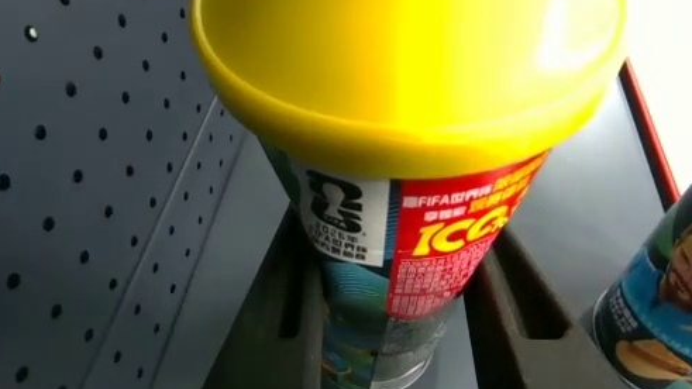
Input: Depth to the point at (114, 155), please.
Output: roughly 9.0 in
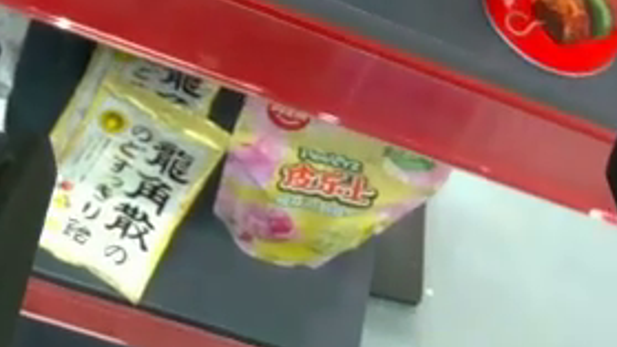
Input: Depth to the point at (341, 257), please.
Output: roughly 29.9 in
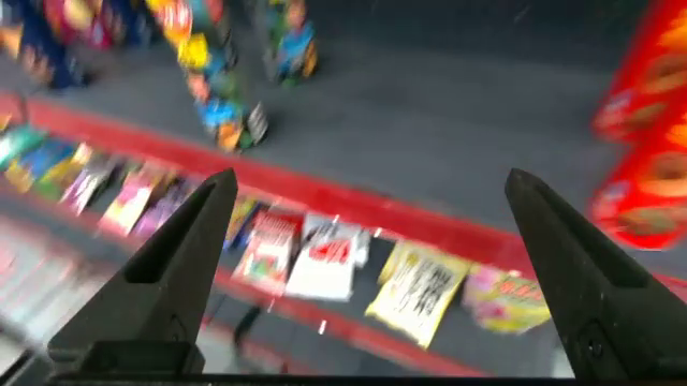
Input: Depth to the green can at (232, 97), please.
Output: roughly 13.6 in
